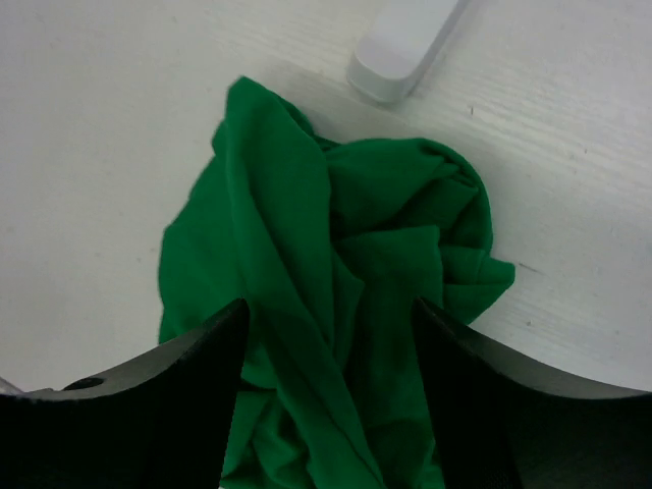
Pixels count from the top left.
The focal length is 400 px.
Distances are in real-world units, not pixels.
> how far away is point <598, 46> from point <105, 178>
300 millimetres.
> Point <105, 178> is how far from the camera?
279 millimetres.
> What is the true 3D distance from point <102, 101> to point <268, 34>?
129 millimetres.
> Tell me by how much point <102, 101> is farther from the camera than point <268, 34>.
45 millimetres.
